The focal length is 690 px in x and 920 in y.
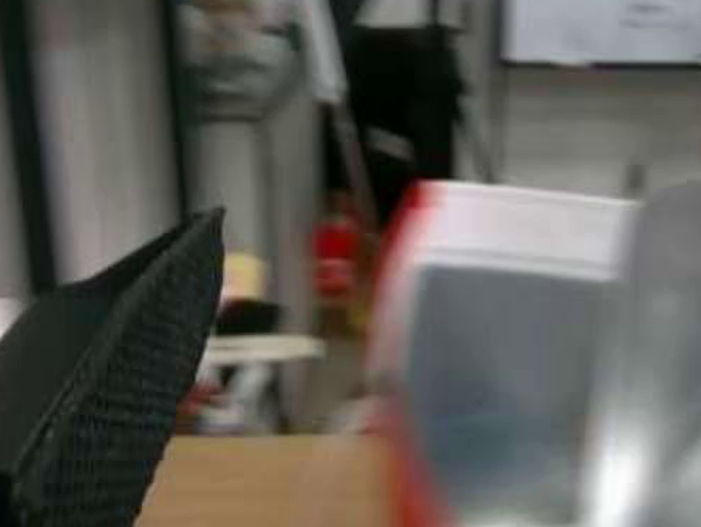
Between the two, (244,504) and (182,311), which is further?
(244,504)

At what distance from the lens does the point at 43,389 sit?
0.083 meters

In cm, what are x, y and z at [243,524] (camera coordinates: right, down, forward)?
(-9.2, 17.3, 64.7)

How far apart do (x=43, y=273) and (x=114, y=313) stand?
0.843 metres

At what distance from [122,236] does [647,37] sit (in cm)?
192.2

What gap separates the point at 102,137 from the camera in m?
1.087

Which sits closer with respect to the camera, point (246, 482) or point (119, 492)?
point (119, 492)

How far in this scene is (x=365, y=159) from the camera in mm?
2675

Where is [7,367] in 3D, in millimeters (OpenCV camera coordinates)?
(-40, 9, 88)

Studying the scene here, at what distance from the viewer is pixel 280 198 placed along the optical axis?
1985 mm

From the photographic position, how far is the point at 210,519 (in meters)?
0.657

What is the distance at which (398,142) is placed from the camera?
8.490 ft

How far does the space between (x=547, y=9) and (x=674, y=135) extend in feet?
2.529

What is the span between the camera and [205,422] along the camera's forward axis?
107.9 centimetres

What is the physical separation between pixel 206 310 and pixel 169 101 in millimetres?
1236

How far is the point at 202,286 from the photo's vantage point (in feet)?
0.375

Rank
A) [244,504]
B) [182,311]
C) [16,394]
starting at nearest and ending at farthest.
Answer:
[16,394], [182,311], [244,504]

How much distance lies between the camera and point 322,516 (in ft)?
2.124

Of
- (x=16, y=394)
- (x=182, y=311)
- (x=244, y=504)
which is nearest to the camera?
(x=16, y=394)

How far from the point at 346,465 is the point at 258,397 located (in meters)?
0.496

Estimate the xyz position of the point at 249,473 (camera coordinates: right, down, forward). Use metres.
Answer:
(-0.095, 0.152, 0.705)

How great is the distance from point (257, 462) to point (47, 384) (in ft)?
2.130
